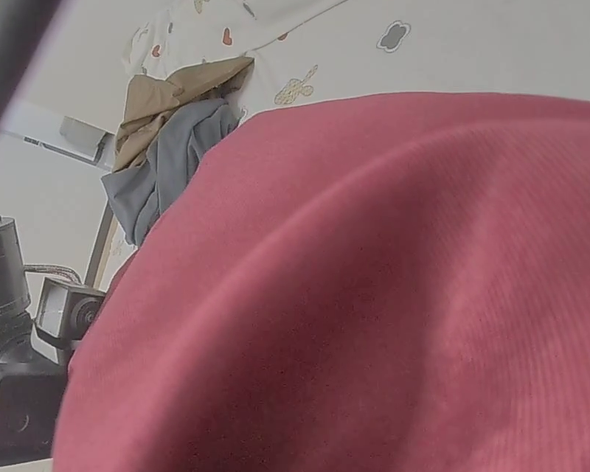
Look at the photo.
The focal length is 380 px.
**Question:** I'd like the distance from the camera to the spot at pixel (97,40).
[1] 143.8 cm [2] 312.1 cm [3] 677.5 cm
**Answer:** 1

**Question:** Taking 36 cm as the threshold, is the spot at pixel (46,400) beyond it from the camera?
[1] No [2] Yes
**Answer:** 1

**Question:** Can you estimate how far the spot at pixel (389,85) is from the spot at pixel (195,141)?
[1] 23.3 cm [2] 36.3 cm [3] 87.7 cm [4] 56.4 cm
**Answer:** 2

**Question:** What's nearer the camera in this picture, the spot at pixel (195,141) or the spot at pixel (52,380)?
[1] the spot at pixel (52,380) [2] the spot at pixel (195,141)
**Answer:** 1

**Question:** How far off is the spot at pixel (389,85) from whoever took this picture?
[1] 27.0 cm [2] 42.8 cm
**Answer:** 2

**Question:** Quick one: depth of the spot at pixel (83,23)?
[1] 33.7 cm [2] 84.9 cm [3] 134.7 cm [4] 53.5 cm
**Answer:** 3

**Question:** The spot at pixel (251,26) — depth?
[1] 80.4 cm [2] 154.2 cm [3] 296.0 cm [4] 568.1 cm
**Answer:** 1

